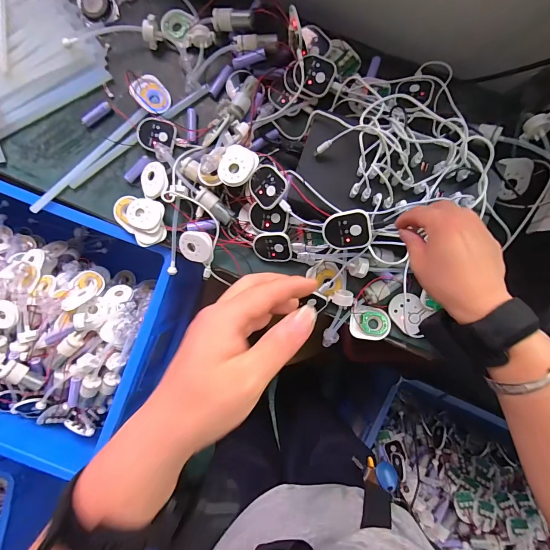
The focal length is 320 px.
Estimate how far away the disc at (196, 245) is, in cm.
48.2
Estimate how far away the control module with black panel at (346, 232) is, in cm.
40.0
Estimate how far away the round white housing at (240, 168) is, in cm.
45.2
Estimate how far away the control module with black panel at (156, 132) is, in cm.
49.3
